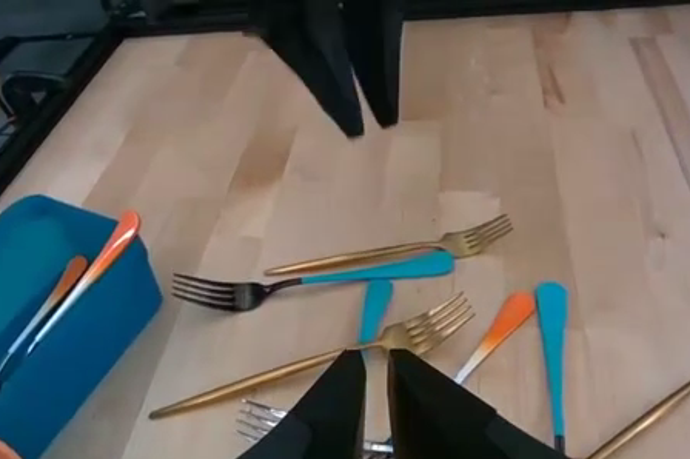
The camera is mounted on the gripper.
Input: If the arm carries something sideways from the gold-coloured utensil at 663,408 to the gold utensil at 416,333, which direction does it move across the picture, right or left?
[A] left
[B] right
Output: A
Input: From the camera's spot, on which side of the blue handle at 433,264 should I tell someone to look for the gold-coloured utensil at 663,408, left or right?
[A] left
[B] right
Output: B
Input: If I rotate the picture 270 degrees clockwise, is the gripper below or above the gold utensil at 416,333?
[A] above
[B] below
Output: B
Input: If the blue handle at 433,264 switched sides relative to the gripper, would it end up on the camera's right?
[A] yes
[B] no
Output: B
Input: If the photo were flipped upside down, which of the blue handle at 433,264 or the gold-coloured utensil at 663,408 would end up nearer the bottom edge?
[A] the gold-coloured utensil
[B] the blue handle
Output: B
